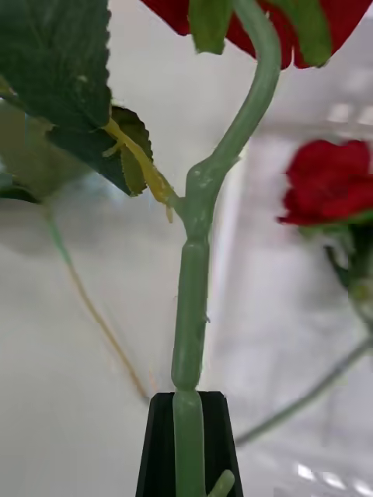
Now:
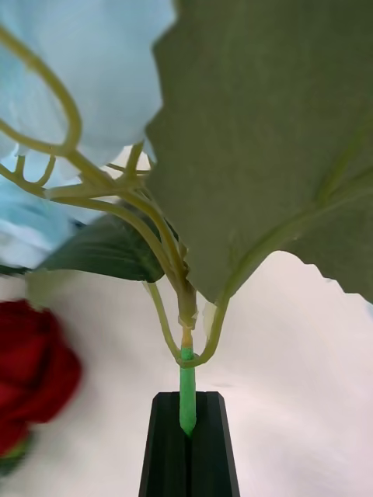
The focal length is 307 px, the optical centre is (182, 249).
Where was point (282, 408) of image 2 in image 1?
[51, 262]
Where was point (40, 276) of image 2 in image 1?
out of view
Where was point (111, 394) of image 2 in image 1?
out of view
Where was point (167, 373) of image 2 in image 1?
out of view
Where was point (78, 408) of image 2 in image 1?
out of view
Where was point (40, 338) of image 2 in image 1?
out of view
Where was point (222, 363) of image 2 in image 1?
[20, 247]
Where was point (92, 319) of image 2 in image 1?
out of view
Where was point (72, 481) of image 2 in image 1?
out of view
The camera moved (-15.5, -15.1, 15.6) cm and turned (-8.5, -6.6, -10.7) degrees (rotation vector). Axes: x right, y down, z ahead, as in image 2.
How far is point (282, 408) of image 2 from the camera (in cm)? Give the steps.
In image 1: (51, 262)
Lens distortion: small
Without the rotation = (51, 262) rotated by (8.5, 6.6, 10.7) degrees = (94, 196)
Disparity in y = 196 − 408 = -212 px
Pixels from centre = 196 − 249 = -53 px
Depth = (focal length × move down − pixels from centre × move ahead) ÷ disparity = (307 × (-15.1) − (-53) × 15.6) ÷ (-212) = (-4635.7 − (-826.8)) ÷ (-212) = -3808.9 ÷ (-212) = 18.0 cm
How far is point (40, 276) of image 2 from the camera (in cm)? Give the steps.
In image 1: out of view, so can't triangulate
Depth by eye ≈ 22.2 cm
